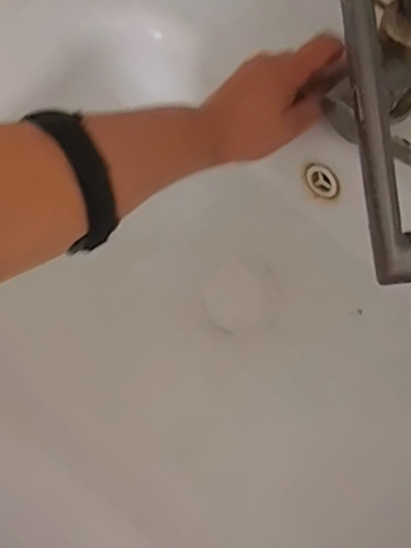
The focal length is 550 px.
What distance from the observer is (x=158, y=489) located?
1.470 feet

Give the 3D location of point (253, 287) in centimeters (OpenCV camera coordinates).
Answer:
(4.3, 1.3, 48.7)

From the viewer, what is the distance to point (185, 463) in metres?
0.45

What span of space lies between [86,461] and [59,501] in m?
0.04

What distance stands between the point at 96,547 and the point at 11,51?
0.42 meters

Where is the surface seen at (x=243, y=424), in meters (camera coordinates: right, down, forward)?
(0.032, 0.127, 0.457)

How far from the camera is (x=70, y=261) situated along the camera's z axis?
17.64 inches

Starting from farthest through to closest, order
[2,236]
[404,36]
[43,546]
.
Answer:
[43,546] → [404,36] → [2,236]

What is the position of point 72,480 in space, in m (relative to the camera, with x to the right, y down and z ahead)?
(-0.108, 0.169, 0.447)

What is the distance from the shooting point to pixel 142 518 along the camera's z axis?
0.44 metres

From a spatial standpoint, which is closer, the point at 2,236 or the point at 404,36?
the point at 2,236

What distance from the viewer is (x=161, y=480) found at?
17.74 inches

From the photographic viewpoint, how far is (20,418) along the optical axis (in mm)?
446

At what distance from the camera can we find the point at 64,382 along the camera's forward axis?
1.505 ft

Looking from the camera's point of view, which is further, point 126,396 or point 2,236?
point 126,396

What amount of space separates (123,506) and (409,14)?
0.41 m

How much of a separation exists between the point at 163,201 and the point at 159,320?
0.10 m

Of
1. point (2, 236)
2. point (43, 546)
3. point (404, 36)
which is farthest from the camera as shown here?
point (43, 546)

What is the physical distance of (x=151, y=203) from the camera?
18.20 inches

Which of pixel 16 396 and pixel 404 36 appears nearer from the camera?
pixel 404 36

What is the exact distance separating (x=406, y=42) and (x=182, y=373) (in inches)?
11.86

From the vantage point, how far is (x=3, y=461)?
17.22 inches

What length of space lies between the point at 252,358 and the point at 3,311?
206 mm
